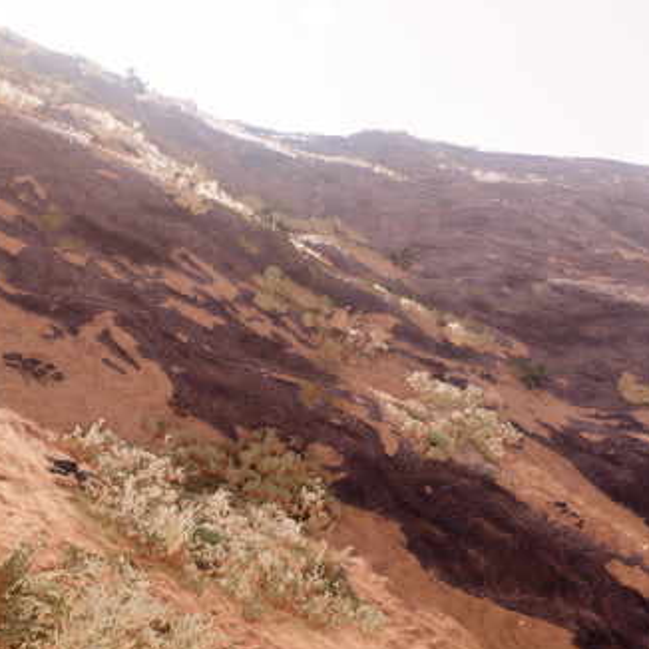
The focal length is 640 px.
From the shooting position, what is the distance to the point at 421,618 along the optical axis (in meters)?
5.37

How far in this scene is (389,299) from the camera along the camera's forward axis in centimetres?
1357

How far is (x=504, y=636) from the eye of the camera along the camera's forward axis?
5.82 m

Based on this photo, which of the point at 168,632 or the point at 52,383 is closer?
the point at 168,632

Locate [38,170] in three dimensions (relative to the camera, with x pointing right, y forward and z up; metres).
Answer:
(-5.28, 11.79, 2.78)

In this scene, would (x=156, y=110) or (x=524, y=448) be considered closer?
(x=524, y=448)

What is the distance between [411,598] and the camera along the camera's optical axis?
18.6ft

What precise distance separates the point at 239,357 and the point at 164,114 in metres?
17.9

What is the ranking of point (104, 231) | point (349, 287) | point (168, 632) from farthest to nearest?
point (349, 287), point (104, 231), point (168, 632)

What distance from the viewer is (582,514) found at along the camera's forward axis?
319 inches

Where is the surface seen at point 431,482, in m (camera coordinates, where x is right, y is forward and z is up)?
(1.26, 7.60, -1.92)

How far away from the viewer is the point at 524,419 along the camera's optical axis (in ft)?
35.4

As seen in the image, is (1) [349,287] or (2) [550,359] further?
(2) [550,359]

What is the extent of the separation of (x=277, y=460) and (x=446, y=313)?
30.6 feet

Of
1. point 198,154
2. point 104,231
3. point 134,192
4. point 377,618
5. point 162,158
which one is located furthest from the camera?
point 198,154

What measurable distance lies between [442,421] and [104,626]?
21.8ft

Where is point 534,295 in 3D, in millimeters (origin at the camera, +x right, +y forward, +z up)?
(5290, 17244, 609)

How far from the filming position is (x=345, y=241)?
1992 centimetres

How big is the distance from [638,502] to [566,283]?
368 inches

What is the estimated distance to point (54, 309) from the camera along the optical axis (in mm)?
8474

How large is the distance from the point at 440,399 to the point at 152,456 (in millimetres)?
5433

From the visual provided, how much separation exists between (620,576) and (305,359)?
4.99 m

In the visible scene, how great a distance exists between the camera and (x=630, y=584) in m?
7.04
